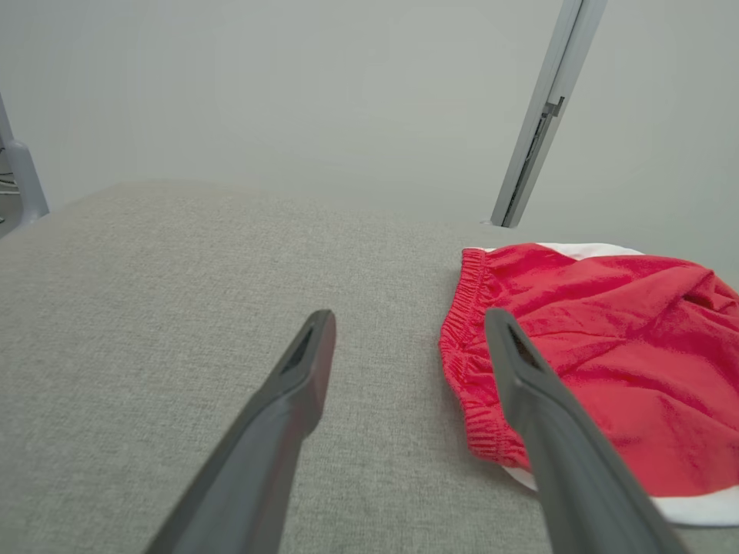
In terms of distance to the camera, which is greater: the point at (697, 288) or the point at (304, 124)?
A. the point at (697, 288)
B. the point at (304, 124)
Answer:
B. the point at (304, 124)
Would the point at (93, 521) be farther from the viewpoint than the point at (616, 178)?
A. No
B. Yes
Answer:
A. No
Camera-to-point at (623, 185) range?
A. 29.4 in
B. 14.8 in
C. 58.5 in
Answer:
A. 29.4 in
Distance of the point at (638, 68) from the lens?
A. 13.9 in
B. 25.0 in
C. 45.0 in
Answer:
B. 25.0 in
What is the depth value of the point at (230, 144)?
A. 31.1 in
B. 57.0 in
C. 17.0 in
D. 9.3 in
Answer:
A. 31.1 in
How far is the point at (623, 185) away from the point at (93, 521)?
A. 51.2 in
B. 36.6 in
Answer:
B. 36.6 in
